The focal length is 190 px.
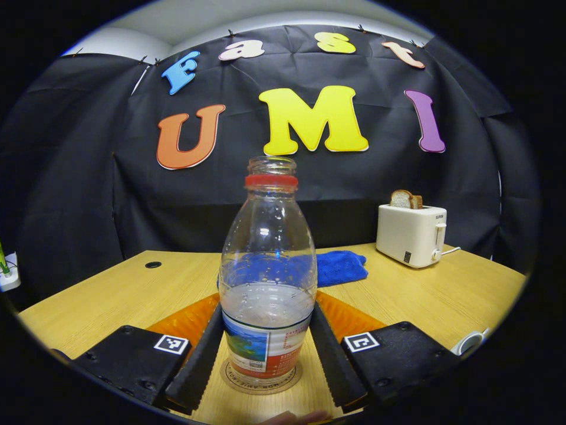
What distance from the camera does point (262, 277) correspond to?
93mm

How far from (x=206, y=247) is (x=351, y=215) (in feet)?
1.571

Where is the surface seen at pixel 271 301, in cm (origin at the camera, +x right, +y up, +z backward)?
(-0.6, -5.5, -9.1)

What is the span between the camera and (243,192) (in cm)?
54.1

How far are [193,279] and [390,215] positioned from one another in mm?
512

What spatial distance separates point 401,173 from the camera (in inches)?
19.61

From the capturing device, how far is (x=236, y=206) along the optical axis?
1.791 feet

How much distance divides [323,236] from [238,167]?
35.6 centimetres

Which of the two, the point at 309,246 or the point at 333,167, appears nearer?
the point at 309,246

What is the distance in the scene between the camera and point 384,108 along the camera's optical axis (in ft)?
1.582

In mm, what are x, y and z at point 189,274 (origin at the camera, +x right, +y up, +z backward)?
(-220, -169, -381)

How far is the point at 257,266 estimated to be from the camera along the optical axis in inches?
3.69

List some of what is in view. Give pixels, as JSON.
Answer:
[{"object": "round coaster", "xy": [234, 378]}, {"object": "clear water bottle", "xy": [268, 254]}]

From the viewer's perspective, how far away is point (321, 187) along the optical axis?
0.531 metres

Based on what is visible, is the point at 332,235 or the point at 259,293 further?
the point at 332,235

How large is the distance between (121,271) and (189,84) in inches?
33.80

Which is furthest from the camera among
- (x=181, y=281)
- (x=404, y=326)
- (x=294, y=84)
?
(x=294, y=84)

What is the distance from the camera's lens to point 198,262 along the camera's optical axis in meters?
0.460
